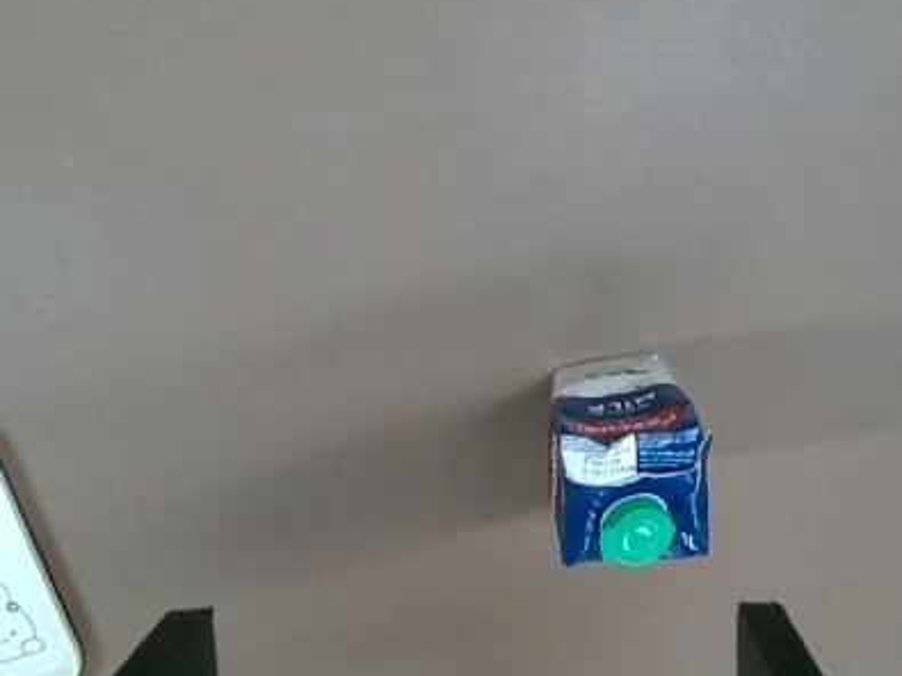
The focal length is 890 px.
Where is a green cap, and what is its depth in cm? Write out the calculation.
Position in the image: (638, 533)
Edges: (601, 530), (674, 530)
Size in the image = 674 − 601 = 73 px
Physical size ≈ 3.4 cm
Depth = focal length × physical size ÷ size in the image = 890 × 3.4 ÷ 73 = 41.5 cm
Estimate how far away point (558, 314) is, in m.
0.591
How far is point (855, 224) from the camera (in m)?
0.572
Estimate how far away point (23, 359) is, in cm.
61.3
